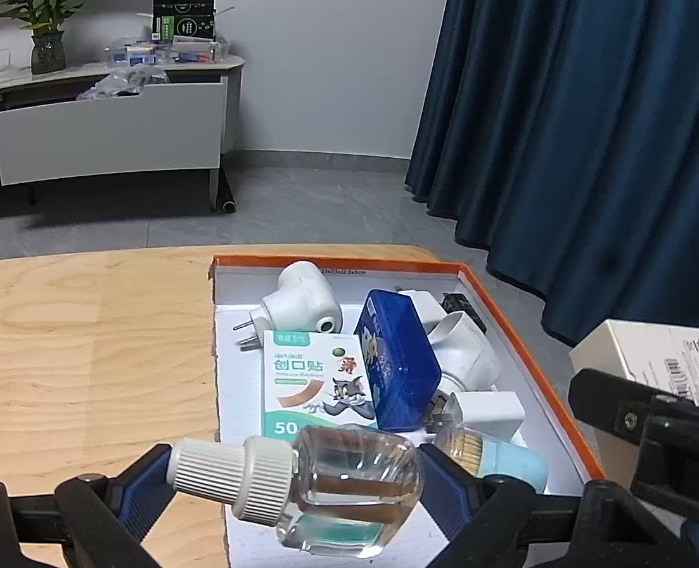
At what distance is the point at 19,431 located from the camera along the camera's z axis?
249 mm

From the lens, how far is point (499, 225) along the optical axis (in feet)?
4.458

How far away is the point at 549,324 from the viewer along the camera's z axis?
1.170m

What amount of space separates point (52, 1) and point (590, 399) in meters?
1.441

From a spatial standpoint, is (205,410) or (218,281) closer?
(205,410)

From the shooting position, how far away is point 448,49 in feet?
4.690

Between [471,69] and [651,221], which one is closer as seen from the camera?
[651,221]

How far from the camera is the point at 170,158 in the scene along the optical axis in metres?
1.126

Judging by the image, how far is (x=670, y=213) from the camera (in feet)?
2.703

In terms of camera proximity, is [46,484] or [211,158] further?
[211,158]

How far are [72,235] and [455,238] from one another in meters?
1.153

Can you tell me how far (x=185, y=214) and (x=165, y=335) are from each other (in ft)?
3.498

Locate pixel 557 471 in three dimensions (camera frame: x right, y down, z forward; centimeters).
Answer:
(14.8, 12.4, 28.9)

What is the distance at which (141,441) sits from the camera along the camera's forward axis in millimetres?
270

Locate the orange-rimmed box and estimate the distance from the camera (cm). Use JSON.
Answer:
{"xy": [516, 371], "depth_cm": 35.1}

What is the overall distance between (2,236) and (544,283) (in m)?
1.557

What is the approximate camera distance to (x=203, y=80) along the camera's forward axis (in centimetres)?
113.4

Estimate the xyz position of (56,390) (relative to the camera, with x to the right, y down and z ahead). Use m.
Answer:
(-0.208, 0.072, 0.285)

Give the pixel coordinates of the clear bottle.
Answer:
[350, 484]
